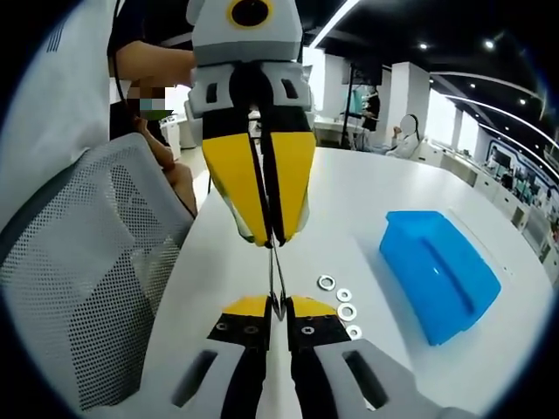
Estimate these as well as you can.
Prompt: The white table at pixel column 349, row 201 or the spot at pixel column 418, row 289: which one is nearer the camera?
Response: spot at pixel column 418, row 289

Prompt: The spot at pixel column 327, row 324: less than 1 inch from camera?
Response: No

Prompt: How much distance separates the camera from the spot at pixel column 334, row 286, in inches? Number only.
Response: 6.8

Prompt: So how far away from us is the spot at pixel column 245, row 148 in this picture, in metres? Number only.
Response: 0.071

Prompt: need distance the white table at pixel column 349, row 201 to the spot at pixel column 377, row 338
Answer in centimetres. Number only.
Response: 24.9

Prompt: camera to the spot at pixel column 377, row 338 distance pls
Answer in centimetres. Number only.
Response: 11.9

